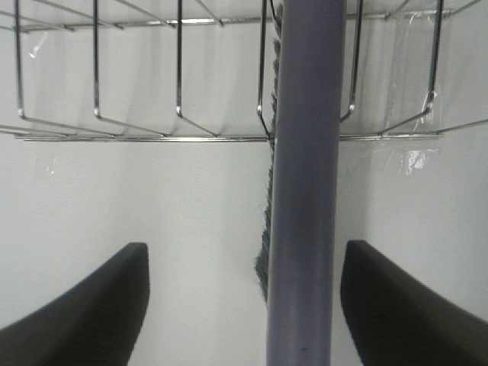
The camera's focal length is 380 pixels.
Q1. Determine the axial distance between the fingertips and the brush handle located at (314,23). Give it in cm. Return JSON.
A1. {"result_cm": 8.9}

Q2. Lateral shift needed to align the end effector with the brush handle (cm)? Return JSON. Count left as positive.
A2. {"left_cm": -3.4}

